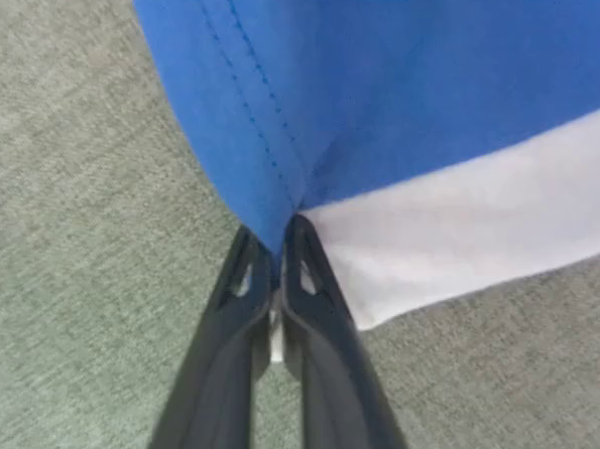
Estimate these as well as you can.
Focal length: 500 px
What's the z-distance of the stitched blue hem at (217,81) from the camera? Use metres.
0.090 metres from the camera.
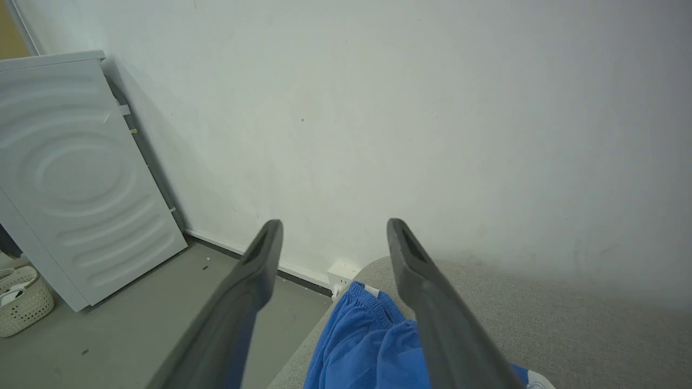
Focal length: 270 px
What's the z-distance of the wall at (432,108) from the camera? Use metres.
0.403 metres from the camera.
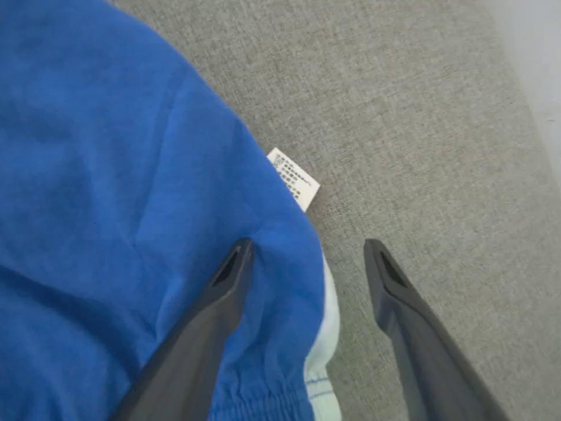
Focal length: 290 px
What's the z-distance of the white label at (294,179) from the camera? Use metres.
0.129 metres from the camera.
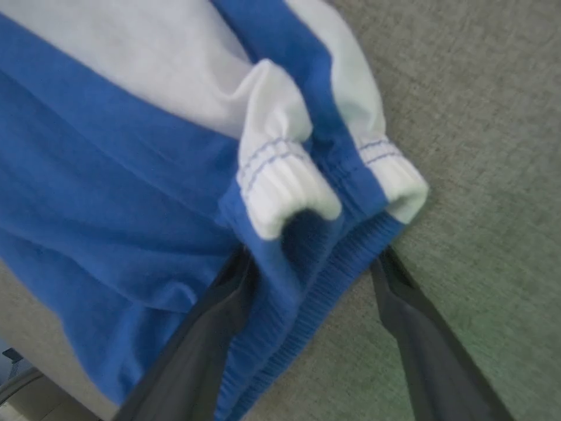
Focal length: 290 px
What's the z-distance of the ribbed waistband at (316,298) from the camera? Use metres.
0.094 metres from the camera.
